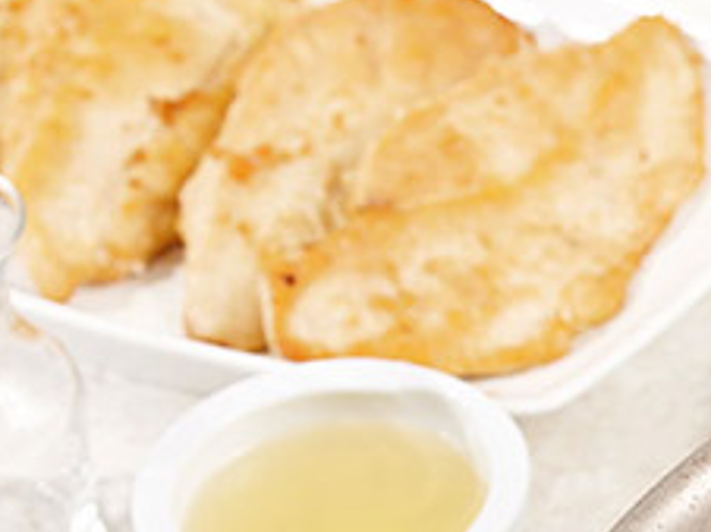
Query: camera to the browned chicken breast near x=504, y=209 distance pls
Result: 84 cm.
